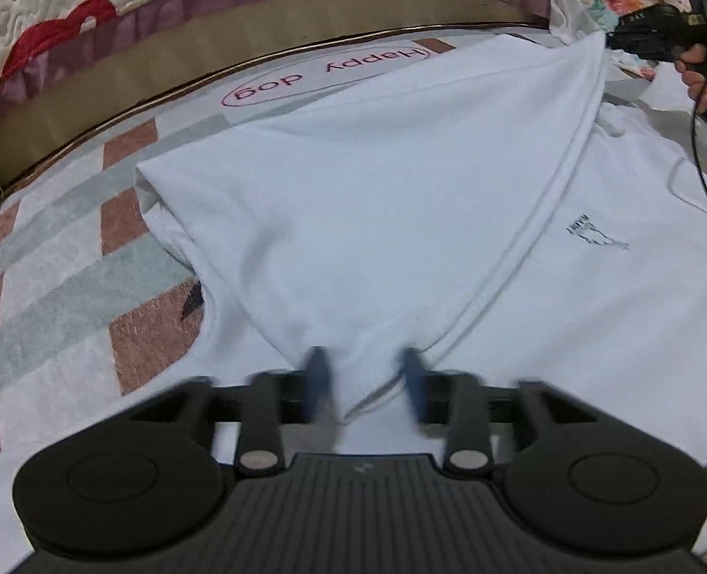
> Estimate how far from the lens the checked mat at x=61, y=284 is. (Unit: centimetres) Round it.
~21 cm.
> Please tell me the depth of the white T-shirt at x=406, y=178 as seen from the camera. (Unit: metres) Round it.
~0.21 m.
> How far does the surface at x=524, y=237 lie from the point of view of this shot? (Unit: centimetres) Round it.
~19 cm.
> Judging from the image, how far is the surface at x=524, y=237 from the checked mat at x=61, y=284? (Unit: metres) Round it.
~0.33 m.
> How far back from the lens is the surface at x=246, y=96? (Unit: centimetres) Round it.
~34 cm.
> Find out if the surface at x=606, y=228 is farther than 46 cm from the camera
Nope.
